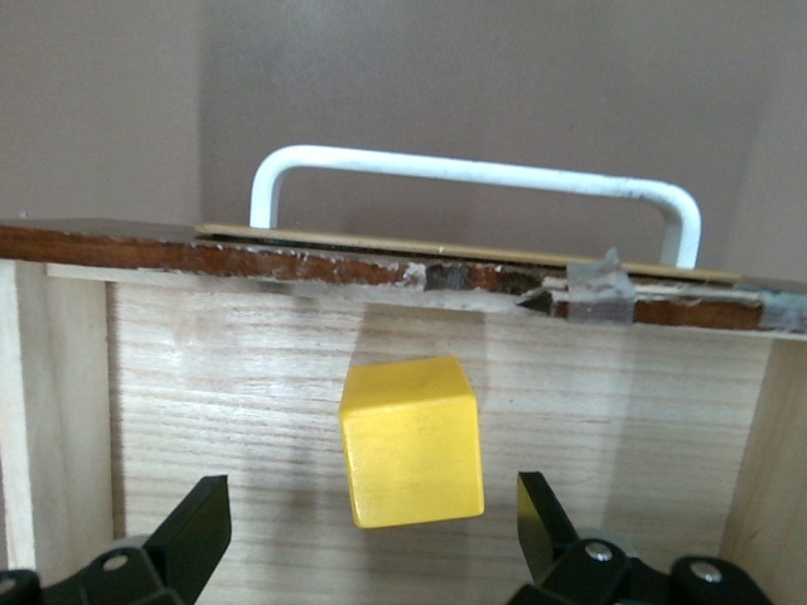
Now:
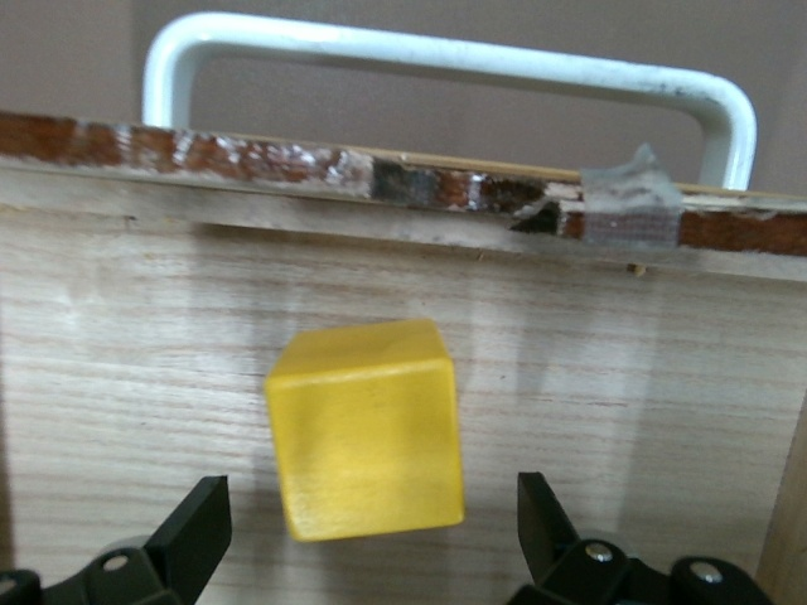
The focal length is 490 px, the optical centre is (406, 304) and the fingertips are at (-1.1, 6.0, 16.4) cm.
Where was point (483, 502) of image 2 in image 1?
[496, 499]
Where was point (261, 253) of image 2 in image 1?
[324, 307]
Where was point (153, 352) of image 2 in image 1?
[237, 382]
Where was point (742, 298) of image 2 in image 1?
[700, 338]
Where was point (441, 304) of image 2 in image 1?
[463, 344]
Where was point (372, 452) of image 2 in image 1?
[416, 462]
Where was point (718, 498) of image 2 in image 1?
[685, 496]
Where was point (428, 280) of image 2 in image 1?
[452, 326]
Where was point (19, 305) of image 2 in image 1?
[136, 347]
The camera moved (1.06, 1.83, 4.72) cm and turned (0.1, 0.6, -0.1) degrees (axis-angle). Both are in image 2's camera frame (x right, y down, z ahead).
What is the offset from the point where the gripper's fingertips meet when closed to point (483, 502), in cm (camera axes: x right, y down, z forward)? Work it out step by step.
Match in image 1: (496, 499)
Lens distortion: small
Without the rotation = (496, 499) rotated by (-0.1, -0.6, 0.1) degrees = (490, 500)
Disparity in x = 490 - 483 = 7 px, too small to triangulate
Estimated depth ~ 18.7 cm
Right of the camera = (x - centre x) * depth / focal length = (483 - 406) * 18.7 / 490 = 2.9 cm
Down from the camera = (y - centre y) * depth / focal length = (502 - 304) * 18.7 / 490 = 7.6 cm
From the fingertips = (right, down, depth) - fingertips = (2.9, 7.6, 18.7) - (-1.1, 6.0, 16.4) = (4.0, 1.6, 2.3) cm
Would closing now pinch that exact spot? no
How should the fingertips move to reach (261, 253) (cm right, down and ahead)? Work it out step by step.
Match in image 1: (324, 307)
Lens distortion: small
Without the rotation = (324, 307) rotated by (-0.1, -0.6, 0.1) degrees = (319, 308)
Disparity in x = 319 - 261 = 58 px
Pixels from centre = 319 - 406 = -87 px
Depth = (focal length * move right - pixels from centre * move ahead) / disparity = (490 * 1.06 - (-87) * 4.72) / 58 = (519.4 - (-410.64)) / 58 = 930.04 / 58 = 16.0 cm
Right of the camera = (x - centre x) * depth / focal length = (261 - 406) * 16.0 / 490 = -4.7 cm
Down from the camera = (y - centre y) * depth / focal length = (253 - 304) * 16.0 / 490 = -1.7 cm
From the fingertips = (right, down, depth) - fingertips = (-4.7, -1.7, 16.0) - (-1.1, 6.0, 16.4) = (-3.6, -7.7, -0.4) cm
Would closing now pinch that exact spot? no
